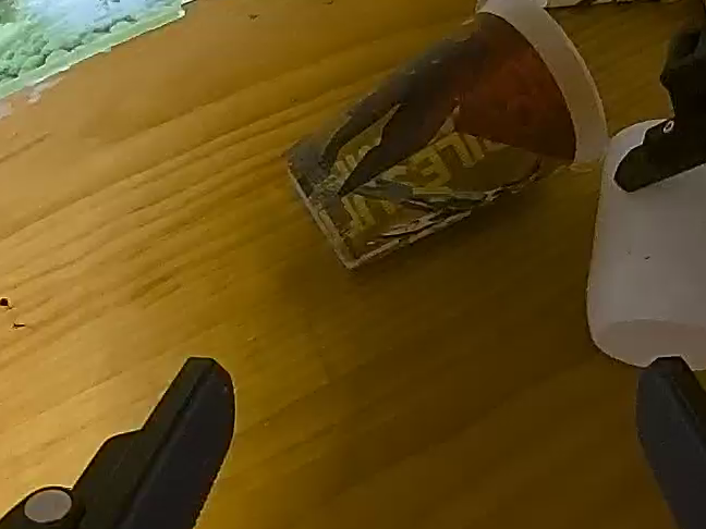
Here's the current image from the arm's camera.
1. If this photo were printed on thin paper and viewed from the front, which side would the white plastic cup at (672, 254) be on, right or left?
right
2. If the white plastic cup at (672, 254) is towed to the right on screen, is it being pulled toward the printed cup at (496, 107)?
no
